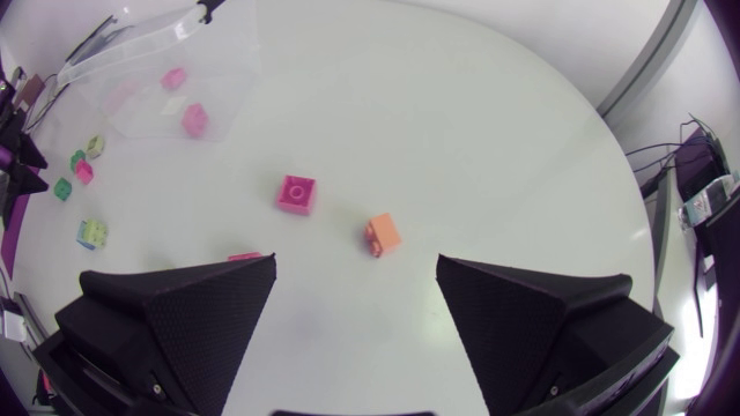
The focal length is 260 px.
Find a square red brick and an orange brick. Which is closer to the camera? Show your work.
Square red brick: at (297, 192), depth ~ 25.5 cm
Orange brick: at (382, 235), depth ~ 22.6 cm
Depths: 22.6 < 25.5
Closer to the camera: orange brick
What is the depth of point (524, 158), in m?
0.313
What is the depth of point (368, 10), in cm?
46.9
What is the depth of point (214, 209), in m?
0.258
